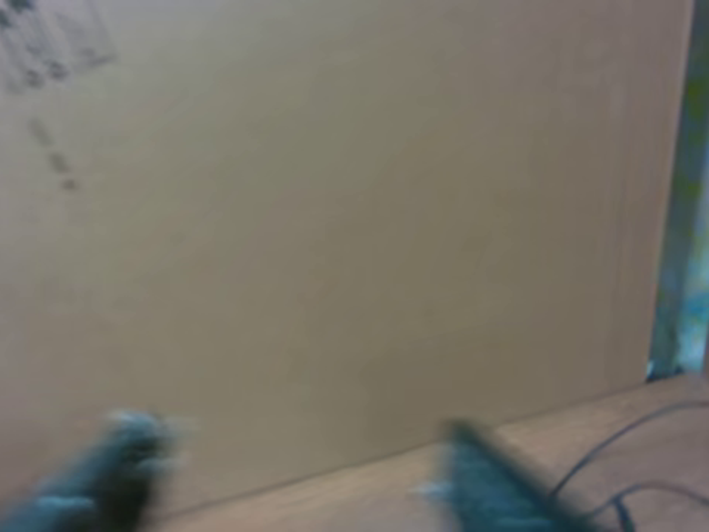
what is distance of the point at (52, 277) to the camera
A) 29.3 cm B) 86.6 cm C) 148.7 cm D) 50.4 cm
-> D
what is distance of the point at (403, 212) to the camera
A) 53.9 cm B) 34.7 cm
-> A
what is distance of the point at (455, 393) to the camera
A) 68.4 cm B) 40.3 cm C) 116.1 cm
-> A
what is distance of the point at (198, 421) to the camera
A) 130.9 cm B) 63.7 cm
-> B
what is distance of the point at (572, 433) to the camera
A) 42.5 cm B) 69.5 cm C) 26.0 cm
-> B
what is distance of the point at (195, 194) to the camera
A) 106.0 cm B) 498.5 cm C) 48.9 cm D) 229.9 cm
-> C
